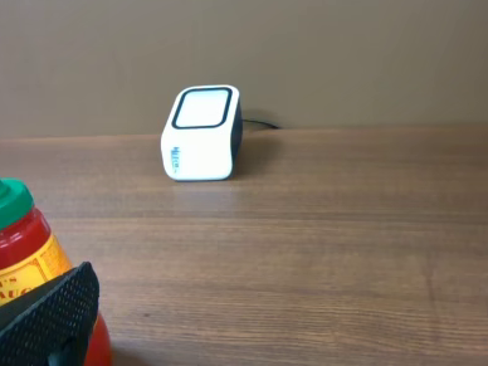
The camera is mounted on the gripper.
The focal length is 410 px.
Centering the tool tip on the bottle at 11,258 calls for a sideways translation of 15 centimetres left.
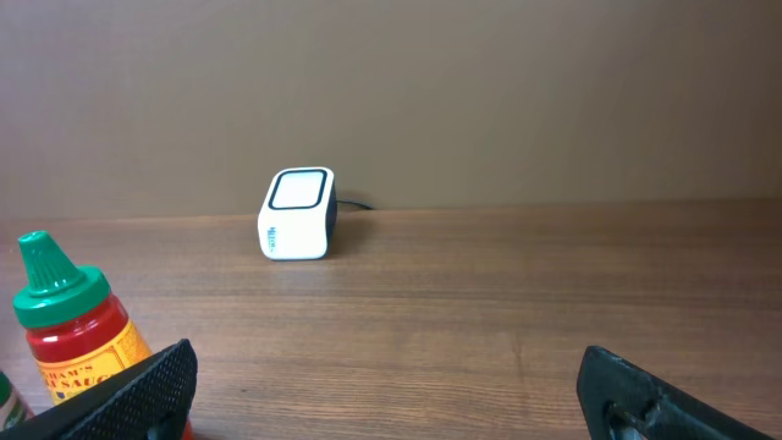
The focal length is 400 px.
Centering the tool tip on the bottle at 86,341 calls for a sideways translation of 16 centimetres left.
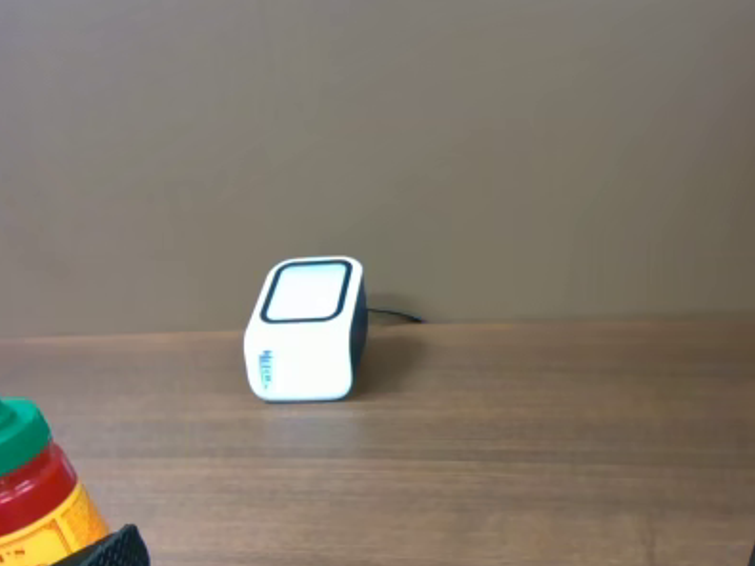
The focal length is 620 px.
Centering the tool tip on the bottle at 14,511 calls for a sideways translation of 15 centimetres left.
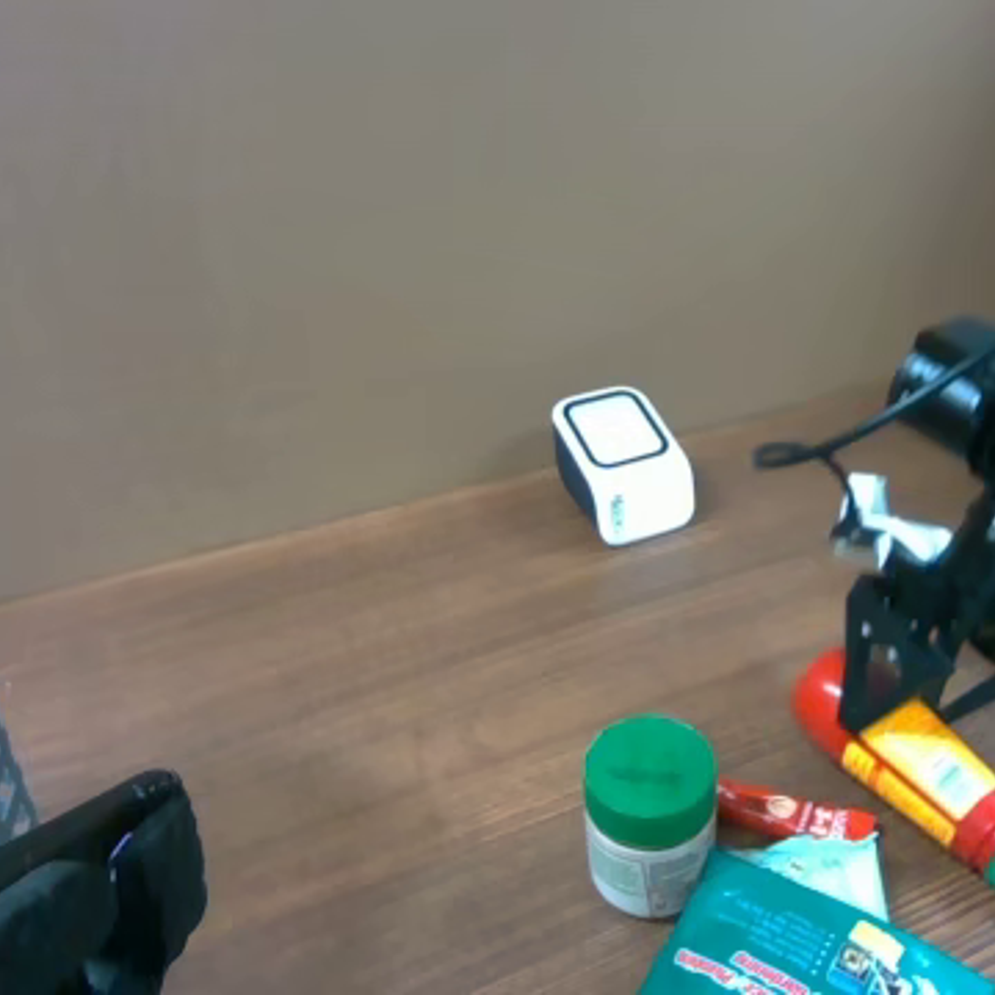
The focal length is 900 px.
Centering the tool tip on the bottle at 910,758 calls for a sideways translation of 15 centimetres right.
